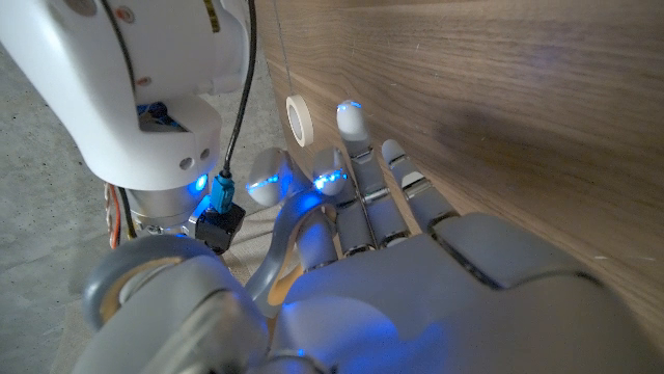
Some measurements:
**Any idea how far the surface at (485, 110) is from the tape roll located at (301, 118)? No need to be exact.**
About 40 centimetres

**Could you estimate how far the surface at (438, 178) is from the camera? No need to be exact.**
About 23 centimetres

**the depth at the tape roll located at (301, 118)? No need to be exact.**
About 52 centimetres

**How far is the surface at (438, 178) from the surface at (423, 141)? No need to be exact.**
About 4 centimetres

